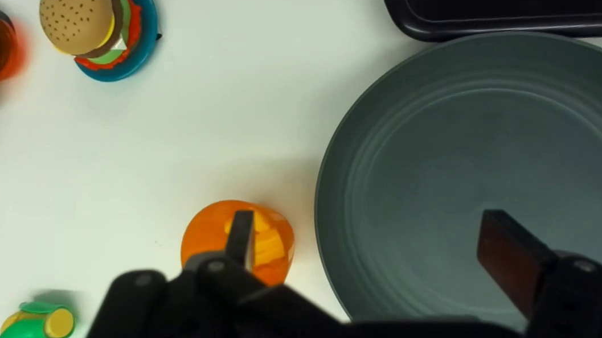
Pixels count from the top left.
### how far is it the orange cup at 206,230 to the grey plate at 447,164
Approximately 186 millimeters.

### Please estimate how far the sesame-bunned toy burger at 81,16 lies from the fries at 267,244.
Approximately 235 millimeters.

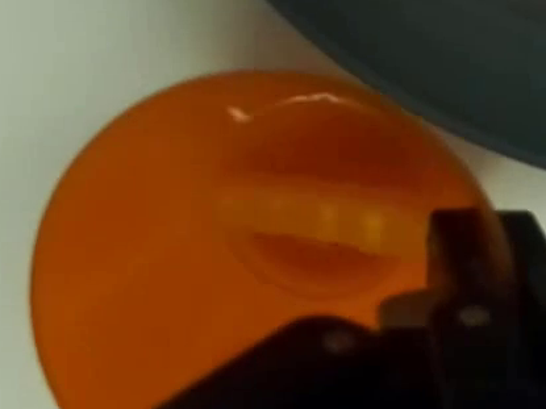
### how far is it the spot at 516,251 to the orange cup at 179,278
Approximately 59 millimeters.

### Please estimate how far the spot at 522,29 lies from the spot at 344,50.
Approximately 42 millimeters.

